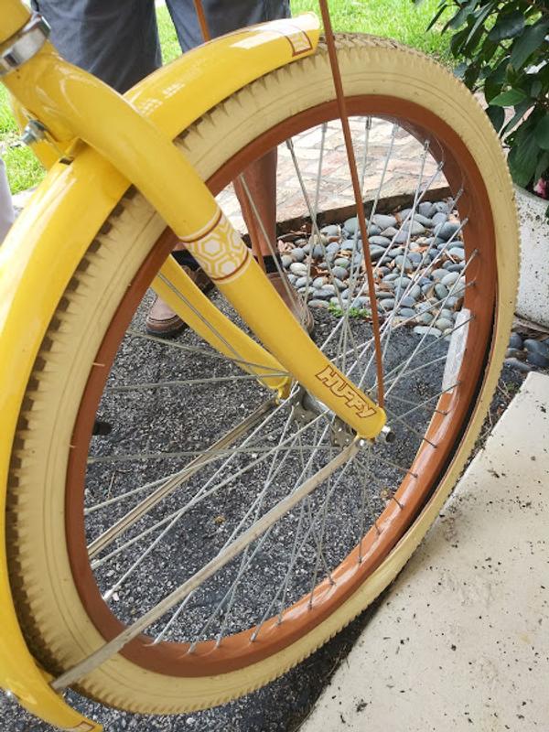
Input: What is the true length of the bicycle front wheel, not its size in pixels? Report lengths in centimeters. Number only.
Output: 77.0
Input: How big is the cream white tire along its longest side? Report lengths in centimeters. Number only.
Output: 55.6
Input: Which is closer: the bicycle front wheel, the brown shoe at pixel <165, 312>?
Output: bicycle front wheel
Input: What depth would a depth sensor at the camera report for the cream white tire? Report lengths in centimeters. Number only.
Output: 74.2
Input: need distance the bicycle front wheel at pixel <242, 425> to the brown shoe at pixel <165, 312>
Report lengths in centimeters. Number only.
Output: 51.9
